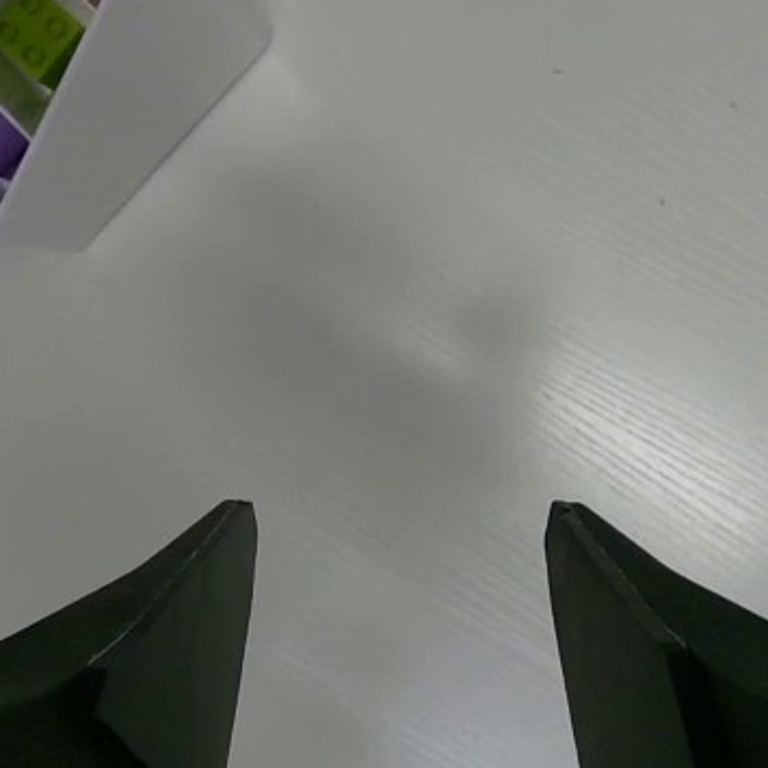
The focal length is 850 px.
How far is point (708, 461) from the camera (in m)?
0.379
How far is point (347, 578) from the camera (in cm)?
39.7
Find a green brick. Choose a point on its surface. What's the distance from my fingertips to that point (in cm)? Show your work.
Where the fingertips would meet: pixel (399, 519), depth ≈ 14.9 cm
Green brick: pixel (37, 33), depth ≈ 37.1 cm
Forward = object depth - fingertip depth = 37.1 - 14.9 = 22.2 cm
Right of the fingertips ≈ -16.4 cm
Down from the fingertips ≈ -18.1 cm
Total distance = √(forward² + right² + down²) = √(22.2² + (-16.4)² + (-18.1)²) = 33.0 cm
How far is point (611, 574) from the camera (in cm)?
10.6
